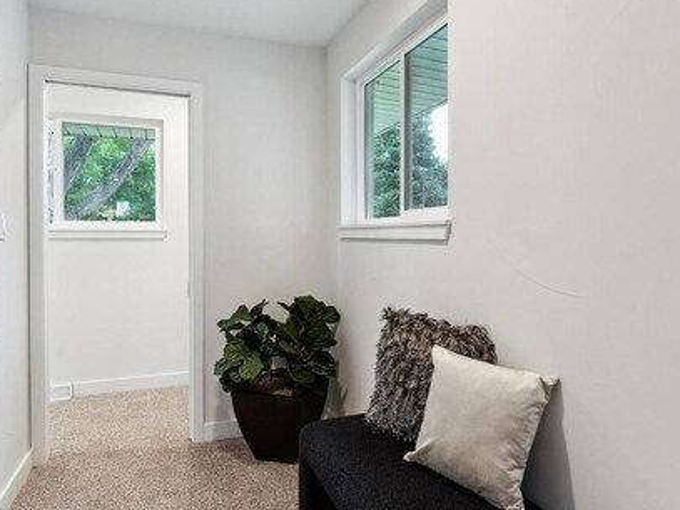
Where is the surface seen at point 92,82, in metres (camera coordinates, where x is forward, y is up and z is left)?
(3.07, 0.96, 1.37)

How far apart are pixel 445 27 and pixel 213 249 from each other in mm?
1863

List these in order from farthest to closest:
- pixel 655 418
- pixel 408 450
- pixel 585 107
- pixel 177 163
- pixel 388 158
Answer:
1. pixel 177 163
2. pixel 388 158
3. pixel 408 450
4. pixel 585 107
5. pixel 655 418

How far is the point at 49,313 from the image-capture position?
4.28m

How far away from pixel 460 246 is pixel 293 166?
1733 mm

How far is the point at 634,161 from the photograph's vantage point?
1226 mm

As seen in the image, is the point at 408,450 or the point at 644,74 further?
the point at 408,450

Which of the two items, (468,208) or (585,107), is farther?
(468,208)

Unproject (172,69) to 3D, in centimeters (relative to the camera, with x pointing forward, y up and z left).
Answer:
(322, 110, 98)

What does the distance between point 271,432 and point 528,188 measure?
200cm

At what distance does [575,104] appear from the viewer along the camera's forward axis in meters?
1.42

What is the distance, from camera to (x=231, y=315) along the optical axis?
10.9 ft

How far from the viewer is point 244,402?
295 centimetres

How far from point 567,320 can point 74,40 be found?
2.98m

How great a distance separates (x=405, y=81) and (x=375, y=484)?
6.24 feet

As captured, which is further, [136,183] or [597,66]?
[136,183]

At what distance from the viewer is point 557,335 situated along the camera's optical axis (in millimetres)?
1480

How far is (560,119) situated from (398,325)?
100 centimetres

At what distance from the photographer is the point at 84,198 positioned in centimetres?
452

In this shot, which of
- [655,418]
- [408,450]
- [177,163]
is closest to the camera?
[655,418]

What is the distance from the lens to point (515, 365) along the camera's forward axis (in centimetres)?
166

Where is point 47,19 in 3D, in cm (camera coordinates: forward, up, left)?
(301, 129, 158)

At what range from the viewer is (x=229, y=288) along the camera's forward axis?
11.0 ft
